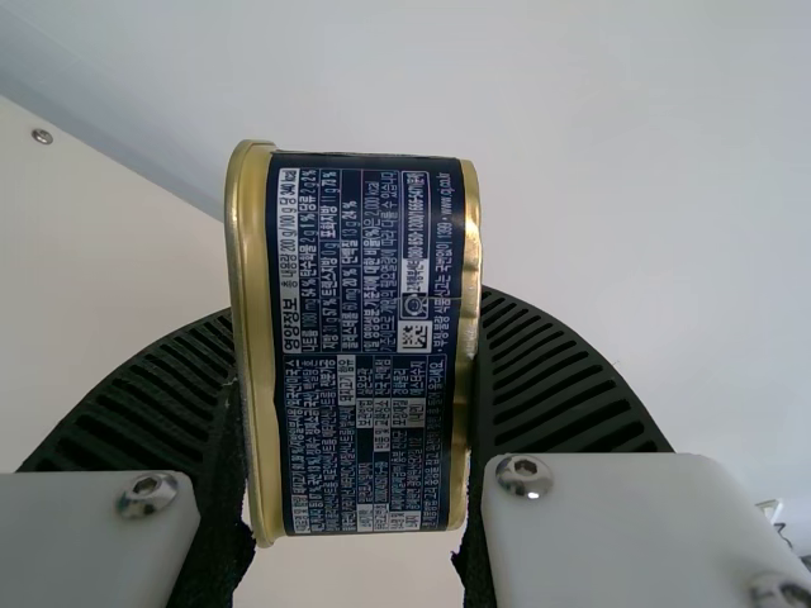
how long the can at pixel <356, 247> is? 3.2 inches
the can at pixel <356, 247>, width 1.9 inches
How far away does the can at pixel <356, 247> sit from the point where this was shot? 3.7 inches
